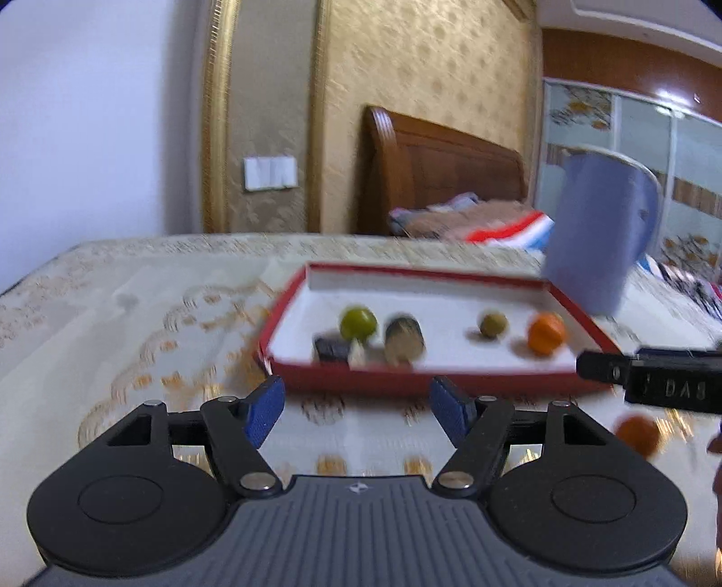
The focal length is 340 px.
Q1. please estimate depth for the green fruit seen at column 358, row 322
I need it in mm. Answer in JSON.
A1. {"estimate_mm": 300}

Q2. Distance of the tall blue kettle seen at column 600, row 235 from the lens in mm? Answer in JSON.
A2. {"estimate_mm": 373}

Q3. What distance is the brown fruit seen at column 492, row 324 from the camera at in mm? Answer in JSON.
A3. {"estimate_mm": 319}

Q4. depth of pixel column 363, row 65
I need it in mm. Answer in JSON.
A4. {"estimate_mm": 1073}

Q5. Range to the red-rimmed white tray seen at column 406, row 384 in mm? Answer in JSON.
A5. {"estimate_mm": 236}

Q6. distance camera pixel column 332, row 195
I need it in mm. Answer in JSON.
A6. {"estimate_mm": 1182}

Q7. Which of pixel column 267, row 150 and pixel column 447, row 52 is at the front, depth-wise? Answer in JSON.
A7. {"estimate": "pixel column 267, row 150"}

